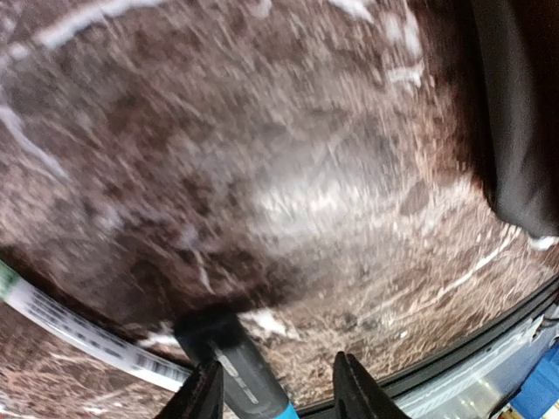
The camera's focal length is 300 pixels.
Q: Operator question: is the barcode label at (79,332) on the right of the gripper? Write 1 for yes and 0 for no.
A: 0
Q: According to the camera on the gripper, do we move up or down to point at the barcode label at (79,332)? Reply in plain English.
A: To point straight at the barcode label at (79,332), the robot's hand shifts in its camera picture up.
